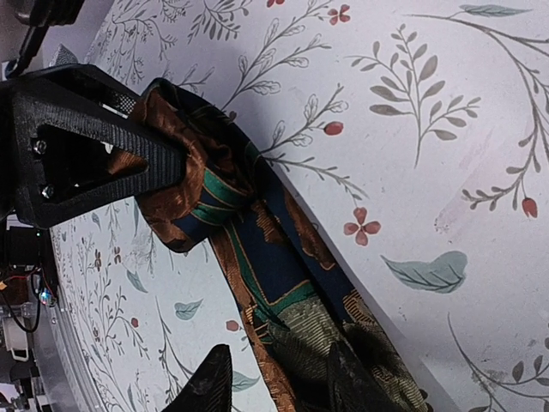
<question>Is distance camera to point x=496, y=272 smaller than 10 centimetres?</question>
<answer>yes</answer>
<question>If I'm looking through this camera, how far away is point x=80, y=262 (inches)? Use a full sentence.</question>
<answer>Measured from the camera, point x=80, y=262 is 10.2 inches away.</answer>
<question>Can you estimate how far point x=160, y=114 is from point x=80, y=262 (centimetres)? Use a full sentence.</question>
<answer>Going straight from point x=80, y=262 to point x=160, y=114 covers 24.7 centimetres.</answer>
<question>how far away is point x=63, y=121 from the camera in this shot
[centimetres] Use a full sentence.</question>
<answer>Point x=63, y=121 has a depth from the camera of 8.7 centimetres.</answer>
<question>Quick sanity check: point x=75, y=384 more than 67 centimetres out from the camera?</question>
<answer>no</answer>
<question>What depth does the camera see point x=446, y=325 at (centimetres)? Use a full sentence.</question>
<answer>Point x=446, y=325 appears at a camera distance of 7.7 centimetres.</answer>
